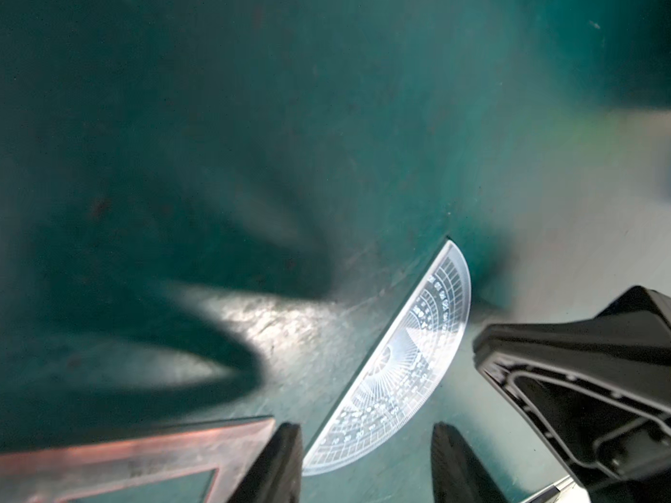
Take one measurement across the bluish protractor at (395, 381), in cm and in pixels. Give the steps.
Actual size: about 10.1 cm
Edge pixels: (338, 468), (469, 272)
Apparent size = sqrt((469 - 338)^2 + (468 - 272)^2) = 236 px
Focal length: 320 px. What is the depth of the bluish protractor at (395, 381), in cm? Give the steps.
Depth = focal length * actual size / apparent size = 320 * 10.1 / 236 = 13.7 cm
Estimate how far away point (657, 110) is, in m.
0.19
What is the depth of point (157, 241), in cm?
6.9
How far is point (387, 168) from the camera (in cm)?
9.6
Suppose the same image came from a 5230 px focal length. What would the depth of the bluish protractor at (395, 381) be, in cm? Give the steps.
Depth = focal length * actual size / apparent size = 5230 * 10.1 / 236 = 223.8 cm
